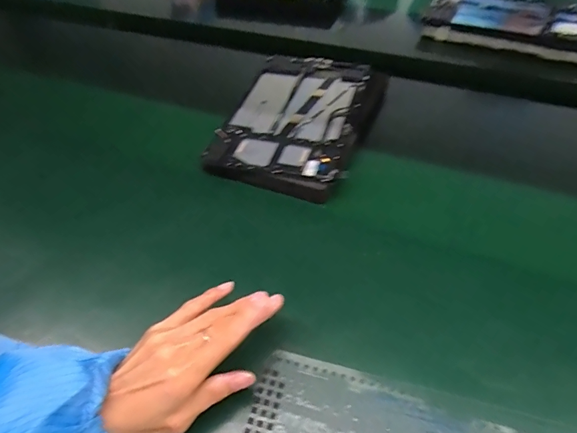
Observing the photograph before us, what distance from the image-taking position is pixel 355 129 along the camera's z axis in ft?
1.499

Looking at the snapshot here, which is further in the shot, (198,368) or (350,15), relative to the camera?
(350,15)

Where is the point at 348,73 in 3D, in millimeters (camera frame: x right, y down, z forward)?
(83, -196, 539)

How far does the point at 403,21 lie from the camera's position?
3.351 ft

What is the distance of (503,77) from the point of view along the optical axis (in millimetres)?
653

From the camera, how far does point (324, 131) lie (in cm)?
45.9

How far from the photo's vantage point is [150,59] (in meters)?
0.766

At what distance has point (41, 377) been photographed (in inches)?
8.84

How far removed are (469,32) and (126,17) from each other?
562 millimetres

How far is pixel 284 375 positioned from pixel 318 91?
36.1 cm

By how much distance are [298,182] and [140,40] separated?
0.500 metres

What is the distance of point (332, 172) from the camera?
408 mm

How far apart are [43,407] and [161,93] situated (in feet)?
2.532

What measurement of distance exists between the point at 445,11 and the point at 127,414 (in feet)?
2.342

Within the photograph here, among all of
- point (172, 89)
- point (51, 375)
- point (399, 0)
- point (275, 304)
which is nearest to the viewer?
point (51, 375)

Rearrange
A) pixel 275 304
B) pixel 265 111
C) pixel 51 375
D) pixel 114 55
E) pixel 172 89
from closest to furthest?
pixel 51 375 → pixel 275 304 → pixel 265 111 → pixel 114 55 → pixel 172 89

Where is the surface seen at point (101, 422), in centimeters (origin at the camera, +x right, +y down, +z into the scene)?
(-11.4, 12.5, 23.9)

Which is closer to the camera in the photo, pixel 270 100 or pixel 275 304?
pixel 275 304

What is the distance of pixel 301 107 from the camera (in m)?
0.495

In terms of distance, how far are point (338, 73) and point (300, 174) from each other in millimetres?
206

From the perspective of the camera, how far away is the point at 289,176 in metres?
0.415

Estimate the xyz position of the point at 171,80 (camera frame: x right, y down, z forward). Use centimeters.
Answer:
(-25.5, -29.7, 85.8)

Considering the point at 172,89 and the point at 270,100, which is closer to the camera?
the point at 270,100
